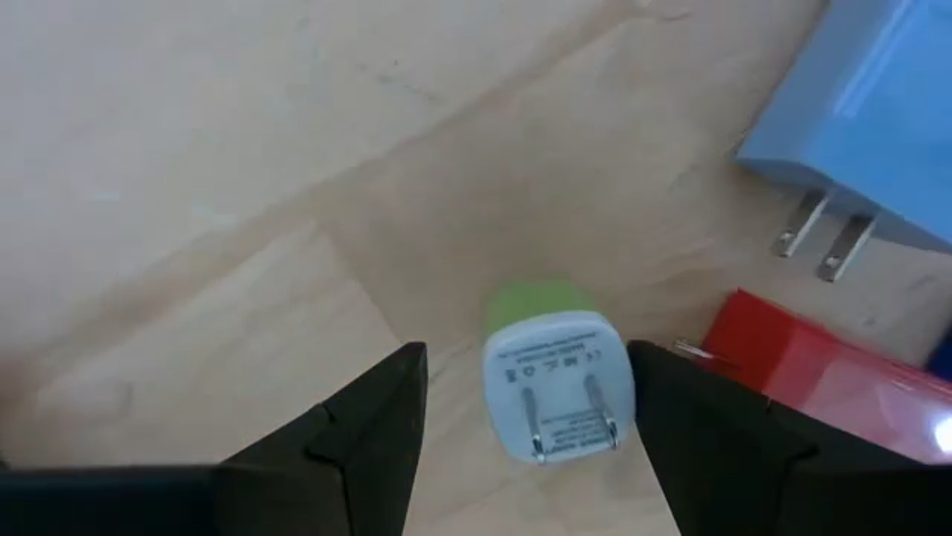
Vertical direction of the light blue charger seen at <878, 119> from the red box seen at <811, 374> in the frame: up
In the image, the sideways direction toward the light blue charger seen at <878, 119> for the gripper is right.
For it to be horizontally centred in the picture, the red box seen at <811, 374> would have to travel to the left.
